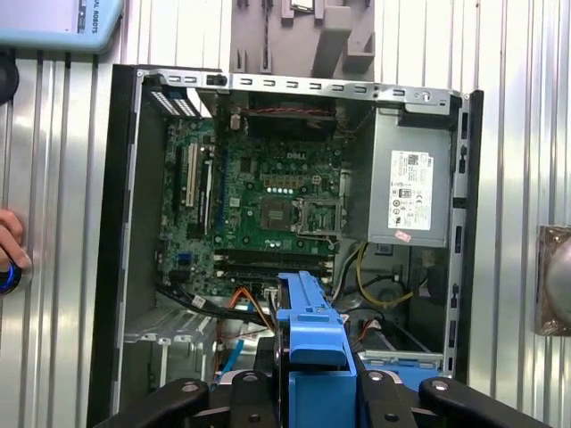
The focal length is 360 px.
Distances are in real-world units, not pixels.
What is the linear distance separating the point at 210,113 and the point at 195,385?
0.39m

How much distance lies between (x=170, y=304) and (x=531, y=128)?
57.8 centimetres

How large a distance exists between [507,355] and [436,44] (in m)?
0.47

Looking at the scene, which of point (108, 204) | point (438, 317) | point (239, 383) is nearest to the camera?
point (239, 383)

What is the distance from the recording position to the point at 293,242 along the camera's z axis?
489mm

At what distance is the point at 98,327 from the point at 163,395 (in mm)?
272

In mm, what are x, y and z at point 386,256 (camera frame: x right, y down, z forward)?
(146, 54, 501)

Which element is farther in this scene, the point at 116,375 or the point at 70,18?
the point at 70,18

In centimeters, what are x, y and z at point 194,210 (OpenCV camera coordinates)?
(-12.3, -1.0, 48.8)

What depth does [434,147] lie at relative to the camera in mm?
353

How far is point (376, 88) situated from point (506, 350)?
0.43m

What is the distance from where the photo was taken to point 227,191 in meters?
0.49

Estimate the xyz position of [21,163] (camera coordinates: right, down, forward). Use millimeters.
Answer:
(-378, -79, 507)

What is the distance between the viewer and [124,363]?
1.133 ft

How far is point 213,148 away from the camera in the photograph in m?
0.42

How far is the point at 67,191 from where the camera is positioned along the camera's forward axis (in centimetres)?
50.7

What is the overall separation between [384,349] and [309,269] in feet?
0.49

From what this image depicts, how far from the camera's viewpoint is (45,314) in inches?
19.76

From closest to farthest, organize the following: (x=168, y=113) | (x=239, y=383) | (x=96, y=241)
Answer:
(x=239, y=383)
(x=168, y=113)
(x=96, y=241)

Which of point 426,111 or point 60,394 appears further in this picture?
point 60,394

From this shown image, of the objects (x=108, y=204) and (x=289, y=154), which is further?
(x=289, y=154)

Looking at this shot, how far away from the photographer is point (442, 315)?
1.158 ft

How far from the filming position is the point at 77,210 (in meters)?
0.51
